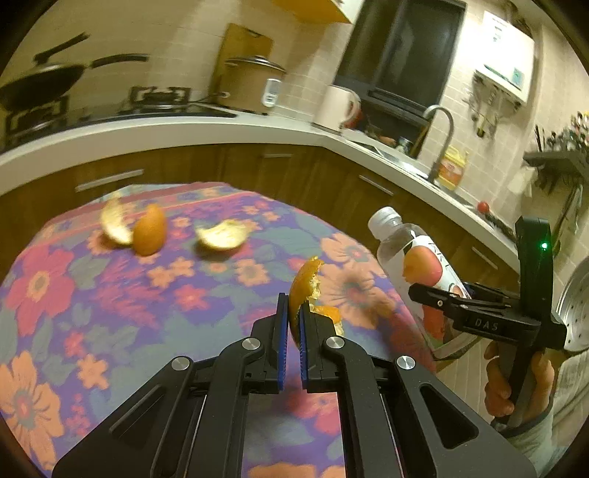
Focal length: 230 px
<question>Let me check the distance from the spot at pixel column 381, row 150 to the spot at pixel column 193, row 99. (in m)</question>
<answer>1.033 m</answer>
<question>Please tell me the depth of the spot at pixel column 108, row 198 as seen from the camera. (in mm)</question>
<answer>284 mm</answer>
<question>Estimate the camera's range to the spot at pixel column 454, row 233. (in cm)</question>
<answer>65.5 cm</answer>
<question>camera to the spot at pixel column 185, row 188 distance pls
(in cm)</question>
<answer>37.1 cm</answer>
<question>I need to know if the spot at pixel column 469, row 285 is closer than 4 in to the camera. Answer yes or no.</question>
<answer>No</answer>
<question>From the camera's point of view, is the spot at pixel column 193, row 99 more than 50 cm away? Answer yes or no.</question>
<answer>Yes</answer>
